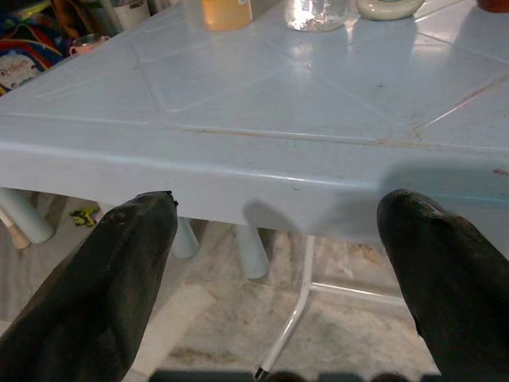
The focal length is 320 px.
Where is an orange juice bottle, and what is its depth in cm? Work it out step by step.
Location: (223, 15)
Endpoints: (203, 15), (251, 15)
Size in the image = 251 − 203 = 48 px
Real size ≈ 5.1 cm
Distance from the camera = focal length × real size / size in the image = 320 × 5.1 / 48 = 34.0 cm
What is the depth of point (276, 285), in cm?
92.2
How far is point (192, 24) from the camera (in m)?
0.382
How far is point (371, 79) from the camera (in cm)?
21.9
